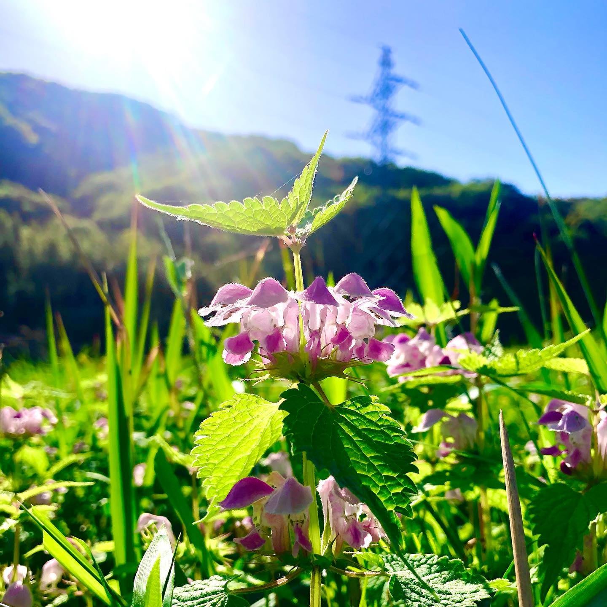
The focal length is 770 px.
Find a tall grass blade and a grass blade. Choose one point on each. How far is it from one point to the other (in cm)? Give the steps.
Tall grass blade: at (549, 200), depth ~ 48.7 cm
Grass blade: at (118, 456), depth ~ 45.8 cm
Offset across the image ~ 30.7 cm
Depth offset = 48.7 - 45.8 = 2.9 cm
Total distance = sqrt(offset across the image**2 + depth offset**2) = sqrt(30.7**2 + 2.9**2) = 30.8 cm
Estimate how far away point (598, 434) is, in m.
0.396
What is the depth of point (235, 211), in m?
0.306
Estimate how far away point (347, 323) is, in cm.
32.3
